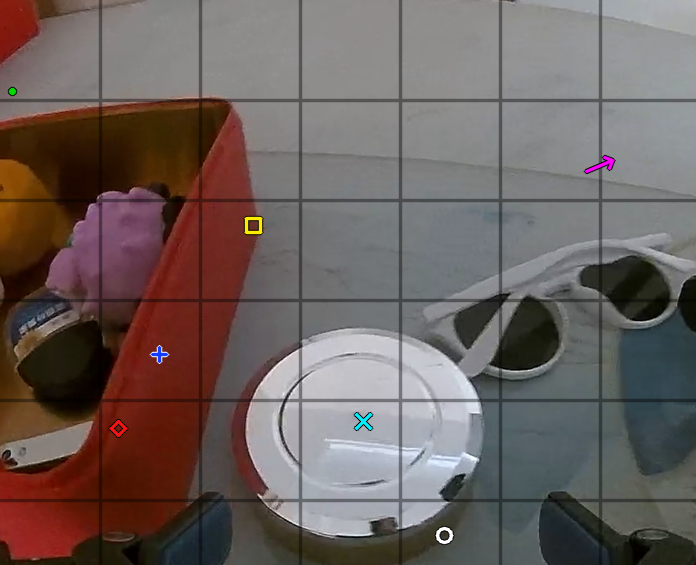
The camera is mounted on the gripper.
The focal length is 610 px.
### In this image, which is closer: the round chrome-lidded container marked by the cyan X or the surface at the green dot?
round chrome-lidded container marked by the cyan X

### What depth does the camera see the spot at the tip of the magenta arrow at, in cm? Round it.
32

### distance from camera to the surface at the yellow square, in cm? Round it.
27

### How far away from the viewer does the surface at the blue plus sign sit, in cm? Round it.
17

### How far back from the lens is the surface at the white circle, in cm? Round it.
17

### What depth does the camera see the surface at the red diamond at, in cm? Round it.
14

